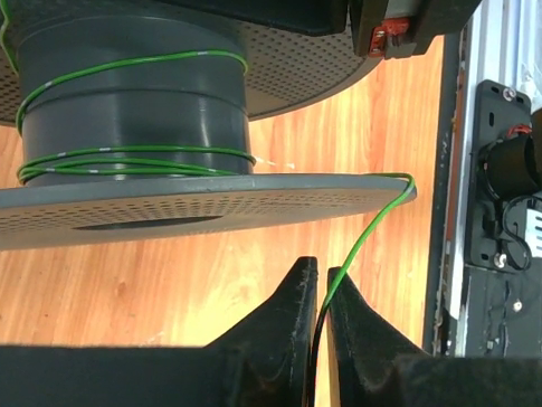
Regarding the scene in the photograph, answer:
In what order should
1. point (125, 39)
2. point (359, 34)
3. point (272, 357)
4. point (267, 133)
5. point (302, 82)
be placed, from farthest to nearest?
point (267, 133) > point (302, 82) > point (125, 39) > point (359, 34) > point (272, 357)

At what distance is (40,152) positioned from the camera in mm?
155

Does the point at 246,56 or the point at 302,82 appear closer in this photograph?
the point at 246,56

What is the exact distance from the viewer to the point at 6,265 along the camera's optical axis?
0.34 metres

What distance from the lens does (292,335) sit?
3.46 inches

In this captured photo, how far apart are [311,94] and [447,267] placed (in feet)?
0.98

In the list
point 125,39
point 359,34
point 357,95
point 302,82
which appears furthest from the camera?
point 357,95

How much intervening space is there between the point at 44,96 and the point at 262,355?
118 millimetres

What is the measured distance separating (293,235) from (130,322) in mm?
142

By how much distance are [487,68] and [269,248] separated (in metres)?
0.32

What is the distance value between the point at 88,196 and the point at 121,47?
6.7 cm

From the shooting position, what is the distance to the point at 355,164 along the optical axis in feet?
1.43

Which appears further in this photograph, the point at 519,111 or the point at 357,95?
the point at 519,111

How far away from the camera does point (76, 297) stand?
34.9cm

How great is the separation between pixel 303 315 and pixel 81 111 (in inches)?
3.72

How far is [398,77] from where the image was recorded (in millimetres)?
467

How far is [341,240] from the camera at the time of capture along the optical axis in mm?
419

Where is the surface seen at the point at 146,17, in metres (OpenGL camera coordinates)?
(-0.036, 0.055, -0.147)

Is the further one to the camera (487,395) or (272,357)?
(272,357)

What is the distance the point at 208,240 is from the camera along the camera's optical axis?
0.38 metres

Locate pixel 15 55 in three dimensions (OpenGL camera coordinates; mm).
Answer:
(-84, 49, -169)

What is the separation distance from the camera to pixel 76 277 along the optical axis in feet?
1.15

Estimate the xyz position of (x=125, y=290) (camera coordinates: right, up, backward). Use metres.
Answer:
(-0.104, -0.063, -0.360)
